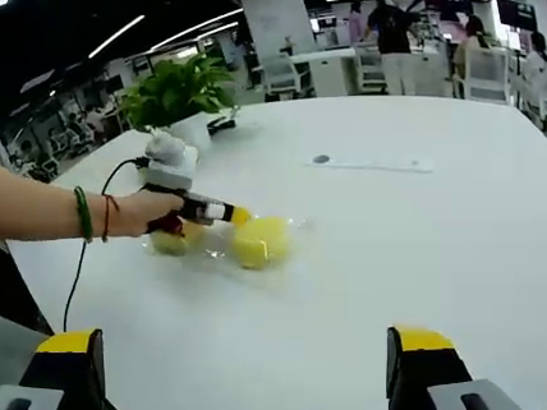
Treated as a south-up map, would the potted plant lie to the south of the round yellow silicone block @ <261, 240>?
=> yes
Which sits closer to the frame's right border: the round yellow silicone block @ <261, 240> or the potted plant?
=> the round yellow silicone block
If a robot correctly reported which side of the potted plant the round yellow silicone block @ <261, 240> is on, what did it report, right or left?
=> right
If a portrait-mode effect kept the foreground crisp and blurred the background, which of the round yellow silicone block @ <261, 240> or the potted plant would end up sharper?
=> the round yellow silicone block
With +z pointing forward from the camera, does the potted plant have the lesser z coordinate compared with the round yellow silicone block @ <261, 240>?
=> no
